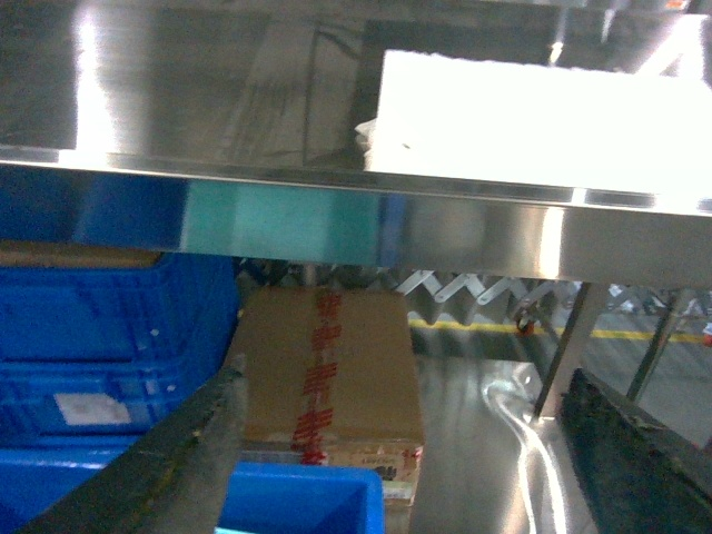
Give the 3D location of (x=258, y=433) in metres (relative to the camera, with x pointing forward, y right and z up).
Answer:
(0.719, -0.167, -0.254)

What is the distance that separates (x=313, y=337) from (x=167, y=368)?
33.0 cm

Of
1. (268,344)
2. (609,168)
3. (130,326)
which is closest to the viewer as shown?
(609,168)

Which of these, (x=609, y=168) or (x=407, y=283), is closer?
(x=609, y=168)

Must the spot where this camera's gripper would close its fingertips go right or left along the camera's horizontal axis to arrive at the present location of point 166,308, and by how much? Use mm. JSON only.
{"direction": "left", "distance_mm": 275}

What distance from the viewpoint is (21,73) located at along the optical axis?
18.07 inches

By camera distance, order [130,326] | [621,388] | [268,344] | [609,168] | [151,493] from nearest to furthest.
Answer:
1. [151,493]
2. [609,168]
3. [130,326]
4. [268,344]
5. [621,388]

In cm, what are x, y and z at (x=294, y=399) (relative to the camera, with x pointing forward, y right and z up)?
(77.6, -11.8, -21.5)

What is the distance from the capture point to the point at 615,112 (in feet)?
1.39

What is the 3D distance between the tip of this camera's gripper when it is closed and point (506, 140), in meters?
0.34

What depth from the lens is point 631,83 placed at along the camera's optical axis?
1.515ft

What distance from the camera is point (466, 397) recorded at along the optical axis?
3.379 ft

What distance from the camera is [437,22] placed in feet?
1.90

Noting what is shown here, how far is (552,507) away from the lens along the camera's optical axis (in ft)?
2.68

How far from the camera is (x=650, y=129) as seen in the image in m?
0.41

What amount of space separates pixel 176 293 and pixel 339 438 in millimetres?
341

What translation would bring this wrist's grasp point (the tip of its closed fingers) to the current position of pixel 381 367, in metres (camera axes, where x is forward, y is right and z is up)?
(0.751, 0.029, -0.151)

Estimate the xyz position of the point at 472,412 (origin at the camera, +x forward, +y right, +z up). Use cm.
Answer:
(99.8, 25.2, -30.6)

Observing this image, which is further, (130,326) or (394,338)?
(394,338)

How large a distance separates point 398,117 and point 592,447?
35.4 centimetres

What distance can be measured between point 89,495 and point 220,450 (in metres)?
0.03

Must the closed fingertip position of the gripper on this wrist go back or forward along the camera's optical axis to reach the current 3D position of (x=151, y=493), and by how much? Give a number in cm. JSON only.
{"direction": "back", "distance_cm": 3.8}

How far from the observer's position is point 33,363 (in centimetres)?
62.4

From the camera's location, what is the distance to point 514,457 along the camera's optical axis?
90.5 cm

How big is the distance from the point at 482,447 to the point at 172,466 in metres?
0.96

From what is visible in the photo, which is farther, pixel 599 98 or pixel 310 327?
pixel 310 327

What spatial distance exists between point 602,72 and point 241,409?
53.6 cm
